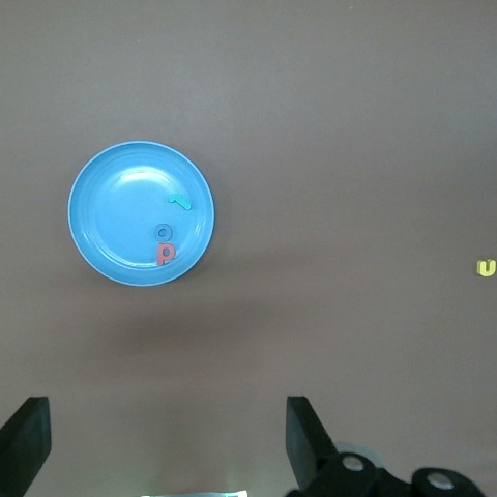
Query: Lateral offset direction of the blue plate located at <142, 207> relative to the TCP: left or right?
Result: left
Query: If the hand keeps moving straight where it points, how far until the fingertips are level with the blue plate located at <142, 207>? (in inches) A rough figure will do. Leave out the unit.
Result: 16
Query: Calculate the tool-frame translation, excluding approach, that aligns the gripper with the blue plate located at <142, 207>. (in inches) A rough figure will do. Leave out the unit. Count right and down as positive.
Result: -3, -4
